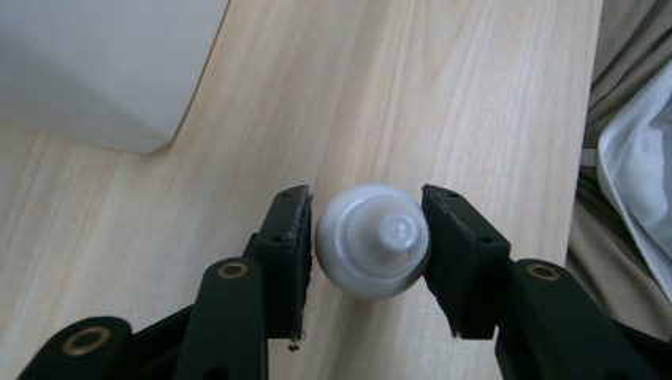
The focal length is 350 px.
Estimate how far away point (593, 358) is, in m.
0.048
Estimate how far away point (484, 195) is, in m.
0.144
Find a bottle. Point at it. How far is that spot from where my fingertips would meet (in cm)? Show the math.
Where the fingertips would meet: pixel (365, 213), depth ≈ 11.4 cm
Bottle: pixel (373, 252), depth ≈ 8.2 cm
Forward = object depth - fingertip depth = 8.2 - 11.4 = -3.2 cm
Right of the fingertips ≈ -0.1 cm
Down from the fingertips ≈ 0.7 cm
Distance = sqrt(forward^2 + right^2 + down^2) = sqrt((-3.2)^2 + (-0.1)^2 + 0.7^2) = 3.3 cm
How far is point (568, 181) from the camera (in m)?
0.145
